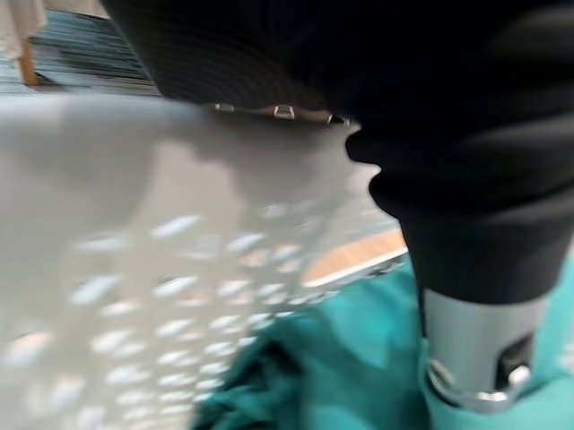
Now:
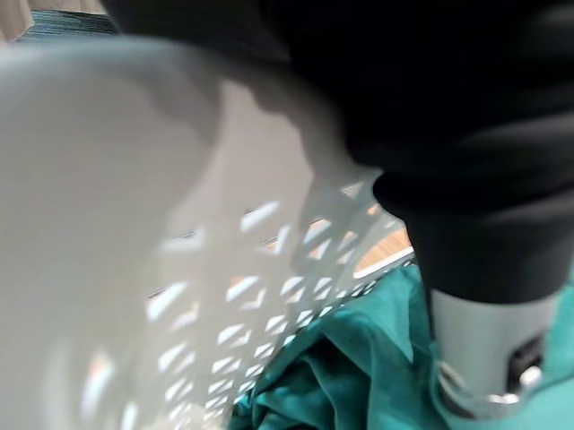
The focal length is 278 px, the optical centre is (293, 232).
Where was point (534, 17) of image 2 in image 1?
on the gripper
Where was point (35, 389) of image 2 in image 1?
out of view
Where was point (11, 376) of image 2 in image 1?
out of view
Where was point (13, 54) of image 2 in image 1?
out of view
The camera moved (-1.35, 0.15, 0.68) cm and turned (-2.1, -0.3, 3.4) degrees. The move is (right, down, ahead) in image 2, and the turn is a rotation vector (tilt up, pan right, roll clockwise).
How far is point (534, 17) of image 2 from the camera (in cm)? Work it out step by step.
Same point in image 1: it moves with the camera, so can't triangulate
Depth ~ 3.4 cm
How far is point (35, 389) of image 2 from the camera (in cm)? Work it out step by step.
Same point in image 1: out of view, so can't triangulate
Depth ~ 5.8 cm
